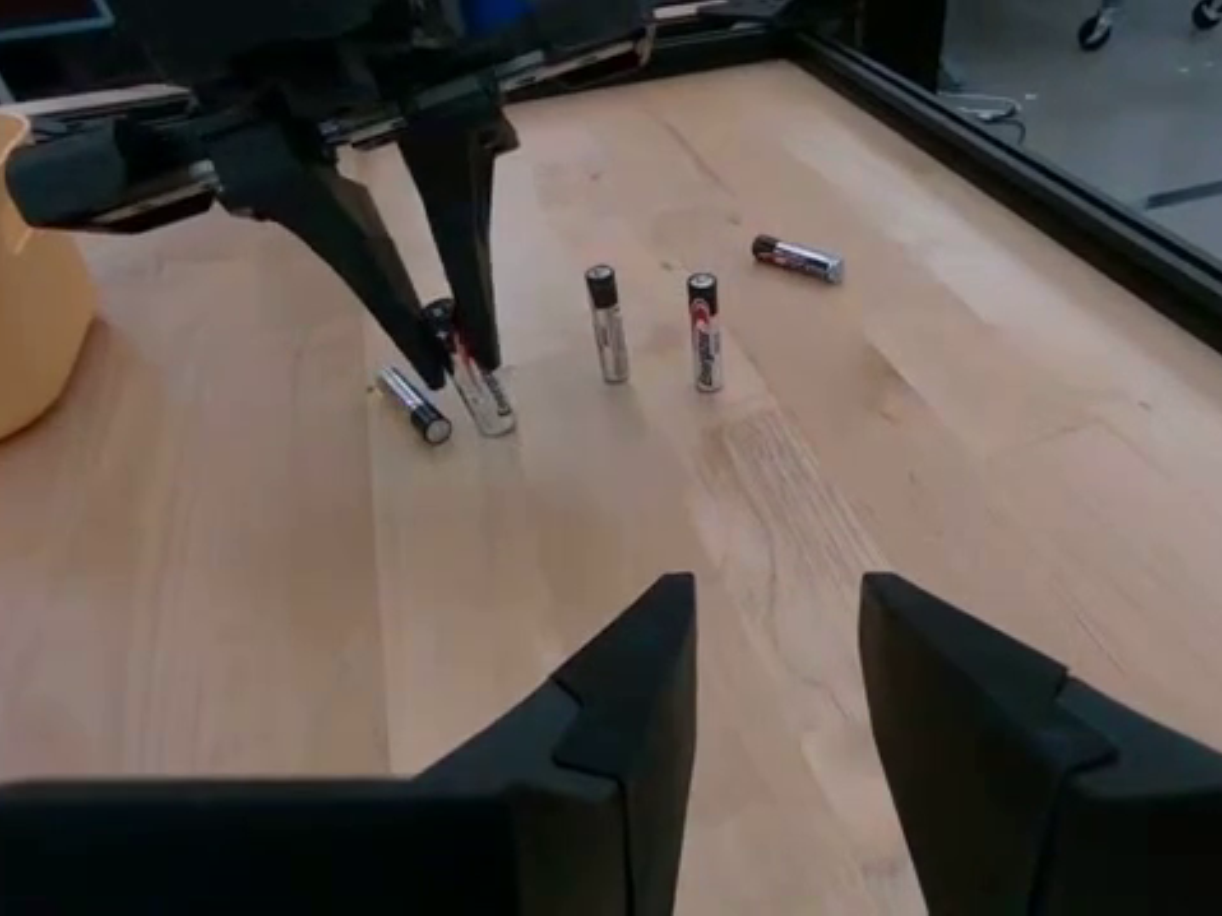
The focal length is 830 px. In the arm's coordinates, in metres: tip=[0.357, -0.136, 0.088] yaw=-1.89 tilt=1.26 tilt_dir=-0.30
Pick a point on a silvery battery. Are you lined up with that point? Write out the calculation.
Silvery battery: at (600, 276)
Spot straight below the gripper: (784, 904)
Gap right in the picture ≈ -0.049 m
Gap up in the picture ≈ 0.182 m
Picture right, in the arm's axes = (cos(yaw), sin(yaw)) = (cos(-1.89), sin(-1.89)) = (-0.314, -0.949)
Picture up, in the arm's axes = (-sin(yaw), cos(yaw)) = (0.949, -0.314)
Move = gap right × picture right + gap up × picture up = -0.049 × (-0.314, -0.949) + 0.182 × (0.949, -0.314) = (0.188, -0.011) m
Target = tip + move = (0.357, -0.136) + (0.188, -0.011) = (0.545, -0.147) m
Distance to move = √(0.188² + (-0.011)²) = 0.188 m
Lined up (within 0.02 m)? 0.188 ≥ 0.02, so no
